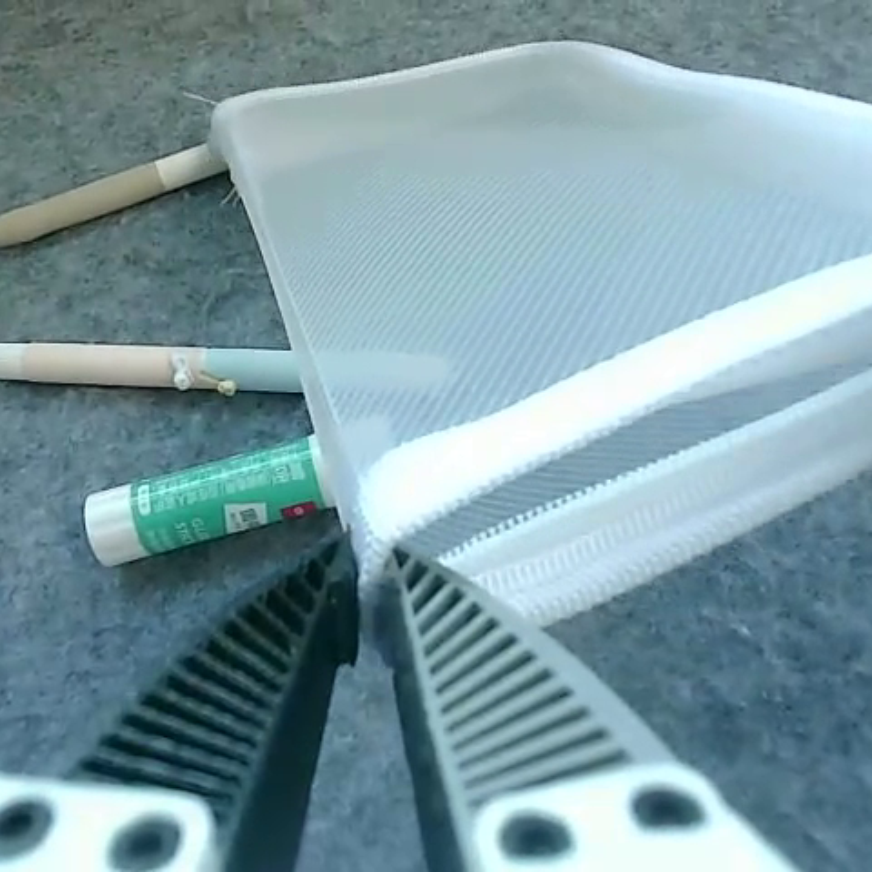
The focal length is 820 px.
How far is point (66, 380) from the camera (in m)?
0.235
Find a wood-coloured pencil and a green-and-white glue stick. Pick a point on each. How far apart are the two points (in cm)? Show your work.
Wood-coloured pencil: pixel (97, 198), depth ≈ 26.9 cm
Green-and-white glue stick: pixel (206, 500), depth ≈ 20.1 cm
Gap across the image ≈ 10.6 cm
Depth gap = 26.9 − 20.1 = 6.8 cm
Distance = √(gap across the image² + depth gap²) = √(10.6² + 6.8²) = 12.6 cm
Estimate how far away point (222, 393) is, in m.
0.230
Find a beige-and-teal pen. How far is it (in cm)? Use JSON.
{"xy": [133, 364], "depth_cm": 23.1}
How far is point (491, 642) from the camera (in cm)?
10.4
